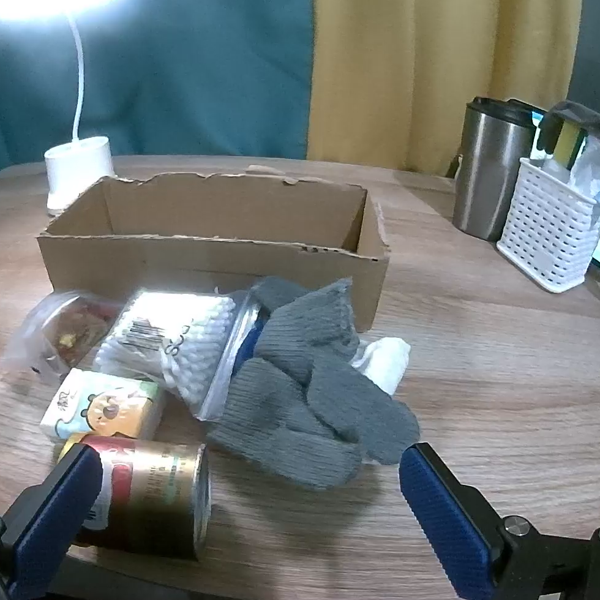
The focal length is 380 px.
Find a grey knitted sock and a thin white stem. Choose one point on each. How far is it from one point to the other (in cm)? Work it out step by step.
Grey knitted sock: pixel (345, 399), depth ≈ 17.4 cm
Thin white stem: pixel (79, 73), depth ≈ 35.3 cm
Offset across the image ≈ 44.9 cm
Depth offset = 35.3 − 17.4 = 17.9 cm
Total distance = √(offset across the image² + depth offset²) = √(44.9² + 17.9²) = 48.3 cm
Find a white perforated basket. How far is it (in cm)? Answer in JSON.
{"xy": [553, 228], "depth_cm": 27.9}
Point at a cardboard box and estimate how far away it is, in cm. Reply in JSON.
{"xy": [223, 241], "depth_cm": 22.5}
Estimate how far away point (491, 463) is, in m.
0.189
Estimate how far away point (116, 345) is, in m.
0.221
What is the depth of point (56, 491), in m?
0.081
